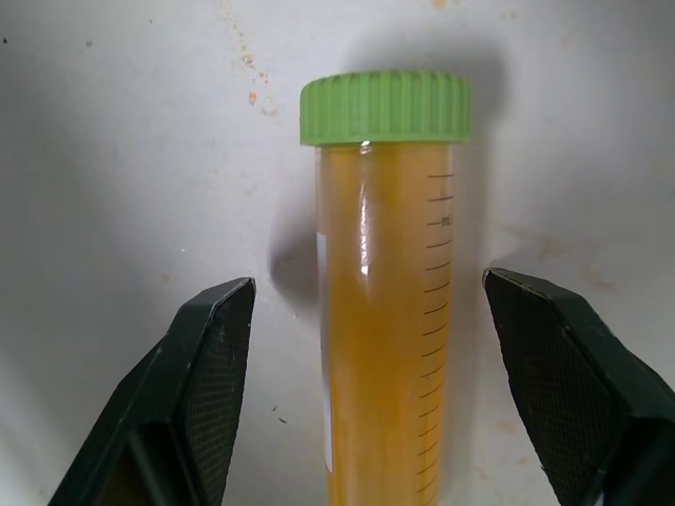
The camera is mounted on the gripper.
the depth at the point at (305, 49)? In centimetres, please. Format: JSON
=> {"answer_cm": 9.6}
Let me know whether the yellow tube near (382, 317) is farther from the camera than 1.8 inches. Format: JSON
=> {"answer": true}
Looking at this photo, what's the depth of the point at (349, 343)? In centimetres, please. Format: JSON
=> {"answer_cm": 8.5}
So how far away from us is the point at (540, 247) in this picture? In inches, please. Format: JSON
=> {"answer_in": 3.8}
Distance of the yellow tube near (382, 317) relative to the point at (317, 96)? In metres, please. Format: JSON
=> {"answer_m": 0.043}
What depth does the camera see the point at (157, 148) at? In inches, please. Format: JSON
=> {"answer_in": 4.2}
